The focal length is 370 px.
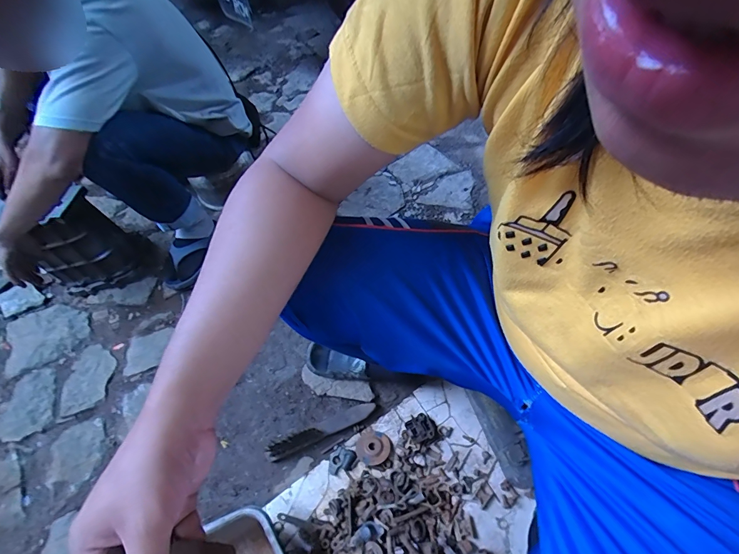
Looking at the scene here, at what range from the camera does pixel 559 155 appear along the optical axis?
0.210 meters

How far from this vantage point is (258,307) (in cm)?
33.4

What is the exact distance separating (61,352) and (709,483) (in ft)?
3.944

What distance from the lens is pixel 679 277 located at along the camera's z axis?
21.5cm

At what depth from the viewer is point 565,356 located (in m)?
0.316

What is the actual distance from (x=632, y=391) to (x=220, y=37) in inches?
81.82

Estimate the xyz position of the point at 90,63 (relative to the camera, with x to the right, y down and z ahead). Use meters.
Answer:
(-0.461, -0.353, 0.609)

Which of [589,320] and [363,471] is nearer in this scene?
[589,320]

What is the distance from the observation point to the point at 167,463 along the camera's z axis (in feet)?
0.885

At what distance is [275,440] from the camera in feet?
2.588

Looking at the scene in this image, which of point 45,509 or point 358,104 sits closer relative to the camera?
point 358,104

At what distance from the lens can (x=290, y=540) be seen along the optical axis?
688mm

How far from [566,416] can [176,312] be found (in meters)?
0.899

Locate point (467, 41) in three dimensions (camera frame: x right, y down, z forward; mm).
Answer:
(57, -136, 213)

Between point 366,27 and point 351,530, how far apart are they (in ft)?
2.500

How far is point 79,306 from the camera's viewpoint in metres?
0.971

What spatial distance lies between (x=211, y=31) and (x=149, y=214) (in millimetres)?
1338

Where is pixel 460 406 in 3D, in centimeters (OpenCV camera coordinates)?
(19.7, 28.1, 80.0)

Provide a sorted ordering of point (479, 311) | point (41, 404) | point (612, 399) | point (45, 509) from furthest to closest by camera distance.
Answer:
point (41, 404) > point (45, 509) > point (479, 311) > point (612, 399)

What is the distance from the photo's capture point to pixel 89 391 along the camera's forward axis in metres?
0.840

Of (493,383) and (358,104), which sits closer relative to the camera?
(358,104)

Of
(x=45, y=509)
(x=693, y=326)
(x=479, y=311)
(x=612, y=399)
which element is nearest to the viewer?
(x=693, y=326)

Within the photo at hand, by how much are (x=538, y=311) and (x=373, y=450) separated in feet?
1.801
